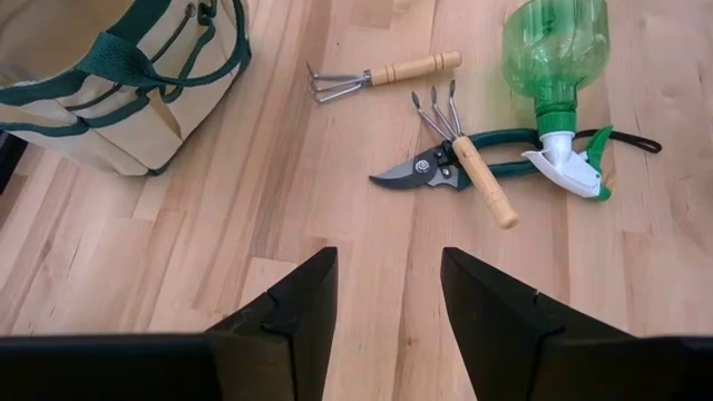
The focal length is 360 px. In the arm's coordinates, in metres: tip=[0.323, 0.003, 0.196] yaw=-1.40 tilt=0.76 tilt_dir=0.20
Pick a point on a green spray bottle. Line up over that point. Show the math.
Green spray bottle: pixel (555, 37)
Spot straight below the gripper: (378, 326)
Gap right in the image ~ 0.153 m
Gap up in the image ~ 0.226 m
Image right, in the arm's axes = (cos(yaw), sin(yaw)) = (cos(-1.40), sin(-1.40)) = (0.170, -0.985)
Image up, in the arm's axes = (-sin(yaw), cos(yaw)) = (0.985, 0.170)
Move = gap right * image right + gap up * image up = 0.153 * (0.170, -0.985) + 0.226 * (0.985, 0.170) = (0.249, -0.112) m
Target = tip + move = (0.323, 0.003) + (0.249, -0.112) = (0.572, -0.109) m
Distance to move = sqrt(0.249**2 + (-0.112)**2) = 0.273 m
Already lined up (within 0.02 m)? 0.273 >= 0.02, so no
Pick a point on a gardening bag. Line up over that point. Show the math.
Gardening bag: pixel (119, 67)
Spot straight below the gripper: (378, 326)
Gap right in the image ~ -0.157 m
Gap up in the image ~ 0.137 m
Image right, in the arm's axes = (cos(yaw), sin(yaw)) = (cos(-1.40), sin(-1.40)) = (0.170, -0.985)
Image up, in the arm's axes = (-sin(yaw), cos(yaw)) = (0.985, 0.170)
Move = gap right * image right + gap up * image up = -0.157 * (0.170, -0.985) + 0.137 * (0.985, 0.170) = (0.108, 0.178) m
Target = tip + move = (0.323, 0.003) + (0.108, 0.178) = (0.431, 0.181) m
Distance to move = sqrt(0.108**2 + 0.178**2) = 0.208 m
Already lined up (within 0.02 m)? 0.208 >= 0.02, so no
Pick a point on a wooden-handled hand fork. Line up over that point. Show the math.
Wooden-handled hand fork: pixel (387, 74)
Spot straight below the gripper: (378, 326)
Gap right in the image ~ 0.012 m
Gap up in the image ~ 0.237 m
Image right, in the arm's axes = (cos(yaw), sin(yaw)) = (cos(-1.40), sin(-1.40)) = (0.170, -0.985)
Image up, in the arm's axes = (-sin(yaw), cos(yaw)) = (0.985, 0.170)
Move = gap right * image right + gap up * image up = 0.012 * (0.170, -0.985) + 0.237 * (0.985, 0.170) = (0.235, 0.028) m
Target = tip + move = (0.323, 0.003) + (0.235, 0.028) = (0.558, 0.031) m
Distance to move = sqrt(0.235**2 + 0.028**2) = 0.237 m
Already lined up (within 0.02 m)? 0.237 >= 0.02, so no
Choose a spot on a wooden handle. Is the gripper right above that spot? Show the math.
Wooden handle: pixel (481, 176)
Spot straight below the gripper: (378, 326)
Gap right in the image ~ 0.084 m
Gap up in the image ~ 0.111 m
Image right, in the arm's axes = (cos(yaw), sin(yaw)) = (cos(-1.40), sin(-1.40)) = (0.170, -0.985)
Image up, in the arm's axes = (-sin(yaw), cos(yaw)) = (0.985, 0.170)
Move = gap right * image right + gap up * image up = 0.084 * (0.170, -0.985) + 0.111 * (0.985, 0.170) = (0.124, -0.064) m
Target = tip + move = (0.323, 0.003) + (0.124, -0.064) = (0.447, -0.061) m
Distance to move = sqrt(0.124**2 + (-0.064)**2) = 0.140 m
Lined up (within 0.02 m)? 0.140 >= 0.02, so no
